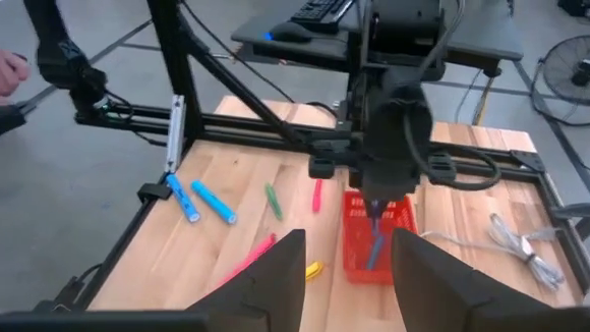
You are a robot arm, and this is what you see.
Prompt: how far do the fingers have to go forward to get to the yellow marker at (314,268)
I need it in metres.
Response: 0.337 metres.

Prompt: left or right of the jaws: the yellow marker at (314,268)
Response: Left.

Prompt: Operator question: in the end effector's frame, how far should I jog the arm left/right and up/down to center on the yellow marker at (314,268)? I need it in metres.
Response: Left 0.018 metres / down 0.243 metres.

